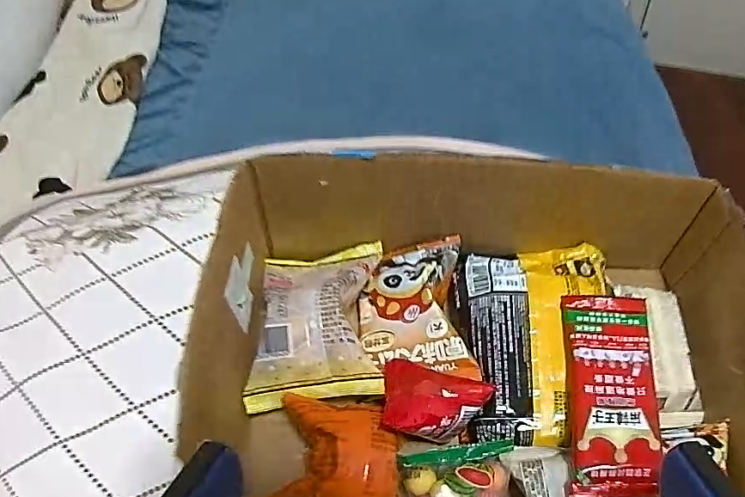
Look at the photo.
- Sweeping a sheet leftward across the whole view, which ends up covered first: the yellow-edged packet at (308, 340) or the dark red snack packet at (428, 402)?
1. the dark red snack packet
2. the yellow-edged packet
- 1
- After mirroring the image top-to-bottom, which would appear higher, the panda packet at (404, 321) or the dark red snack packet at (428, 402)?
1. the panda packet
2. the dark red snack packet
- 2
